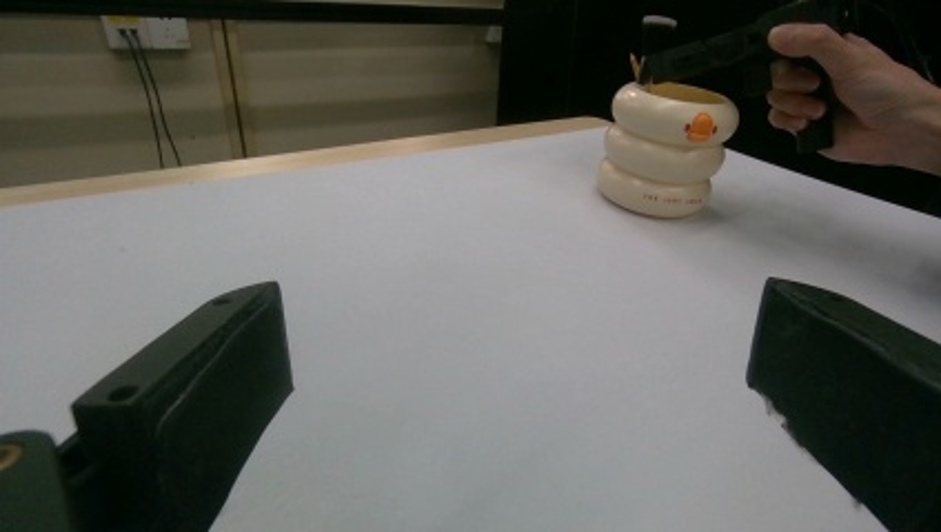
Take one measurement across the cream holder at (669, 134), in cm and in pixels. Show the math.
Physical span ≈ 9.5 cm
Edge pixels: (607, 137), (722, 162)
Span in the image = √((722 − 607)² + (162 − 137)²) = 118 px
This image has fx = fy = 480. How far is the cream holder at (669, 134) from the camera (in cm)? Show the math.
Distance from the camera = focal length × physical span ÷ span in the image = 480 × 9.5 ÷ 118 = 38.6 cm
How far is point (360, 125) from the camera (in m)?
1.632
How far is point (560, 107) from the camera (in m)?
1.600
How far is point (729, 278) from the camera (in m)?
0.346
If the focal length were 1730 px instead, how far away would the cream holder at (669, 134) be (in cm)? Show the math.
Distance from the camera = focal length × physical span ÷ span in the image = 1730 × 9.5 ÷ 118 = 139.3 cm
